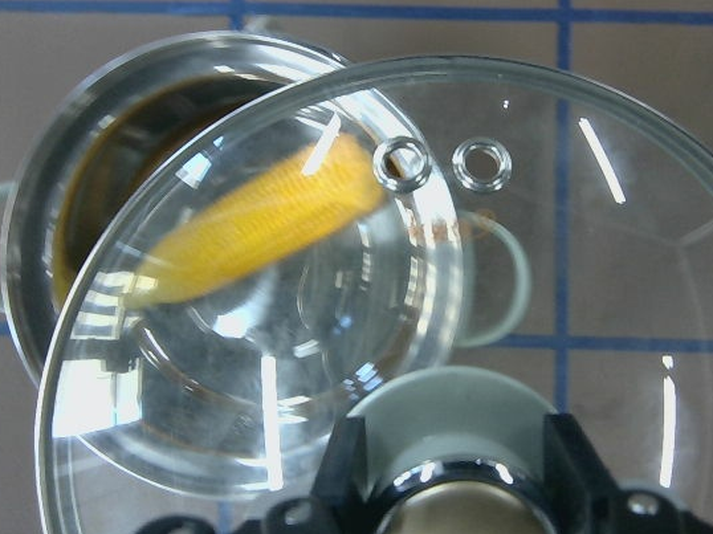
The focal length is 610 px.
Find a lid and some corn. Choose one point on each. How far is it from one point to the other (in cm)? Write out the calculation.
Lid: pixel (620, 301), depth ≈ 44.1 cm
Corn: pixel (285, 210), depth ≈ 21.5 cm
Gap across the image ≈ 20.4 cm
Depth gap = 44.1 - 21.5 = 22.6 cm
Straight-line distance = √(gap across the image² + depth gap²) = √(20.4² + 22.6²) = 30.4 cm
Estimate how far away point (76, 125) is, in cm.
36.0
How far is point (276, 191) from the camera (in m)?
0.21
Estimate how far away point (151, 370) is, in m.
0.20
